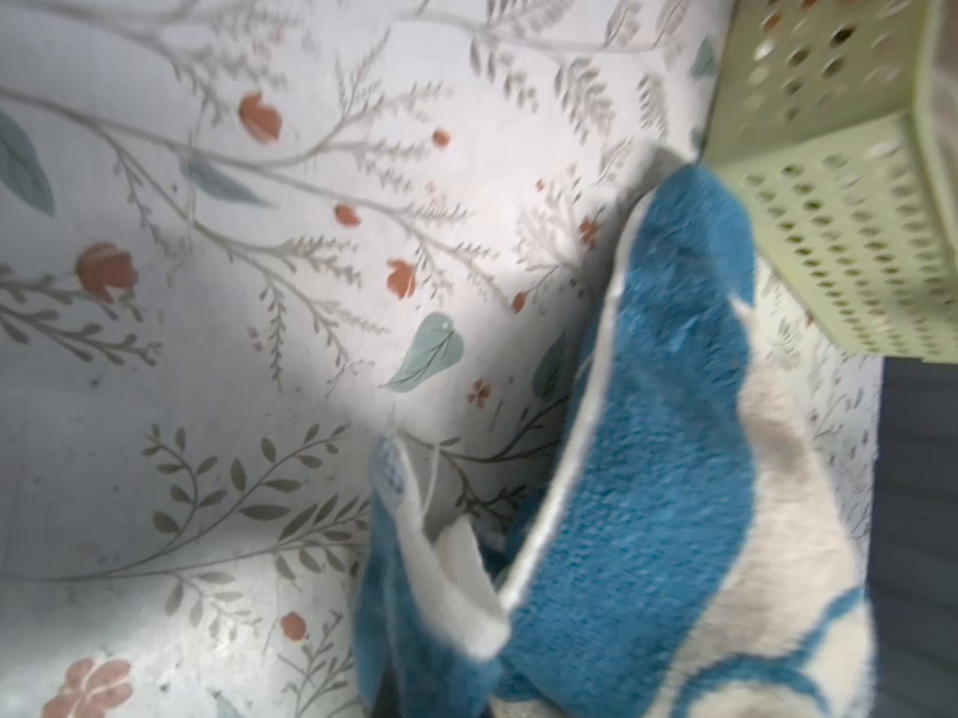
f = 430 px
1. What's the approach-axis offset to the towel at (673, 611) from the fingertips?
roughly 1.9 cm
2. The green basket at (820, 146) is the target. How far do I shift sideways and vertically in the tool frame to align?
17.6 cm to the right, then 9.0 cm up
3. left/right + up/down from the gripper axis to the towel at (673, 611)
7.2 cm to the right, then 2.3 cm down
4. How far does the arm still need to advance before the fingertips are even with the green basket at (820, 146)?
roughly 14.7 cm
